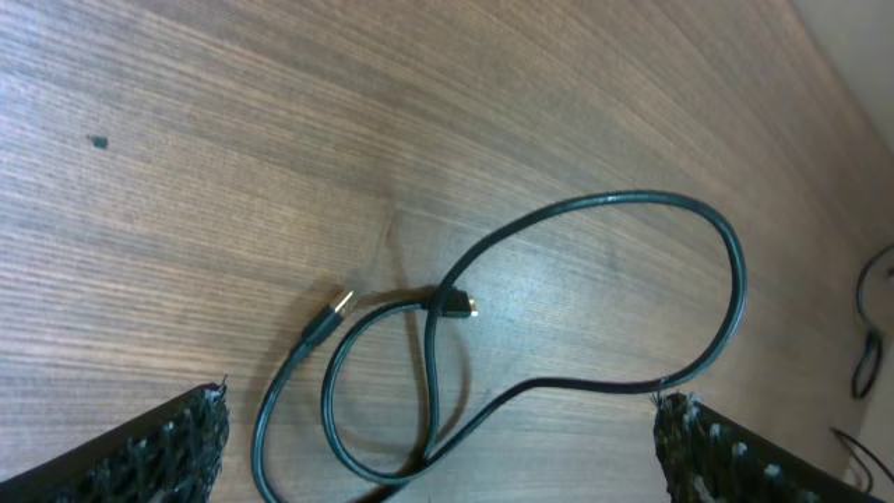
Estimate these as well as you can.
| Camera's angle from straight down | 33° |
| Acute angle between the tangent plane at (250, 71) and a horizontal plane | 0° |
